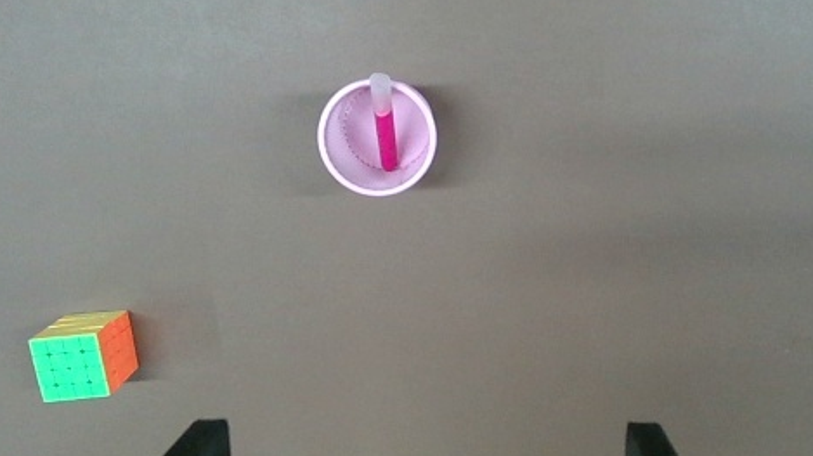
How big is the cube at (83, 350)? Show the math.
True size ~ 7.8 cm
Edges: (79, 313), (88, 398)
Apparent size = sqrt((88 - 79)**2 + (398 - 313)**2) = 85 px
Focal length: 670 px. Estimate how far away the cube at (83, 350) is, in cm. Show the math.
Distance = focal length * true size / apparent size = 670 * 7.8 / 85 = 61.5 cm
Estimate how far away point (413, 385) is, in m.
0.657
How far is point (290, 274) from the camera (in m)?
0.630
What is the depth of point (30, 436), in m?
0.653
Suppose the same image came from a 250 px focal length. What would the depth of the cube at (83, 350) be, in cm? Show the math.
Distance = focal length * true size / apparent size = 250 * 7.8 / 85 = 22.9 cm
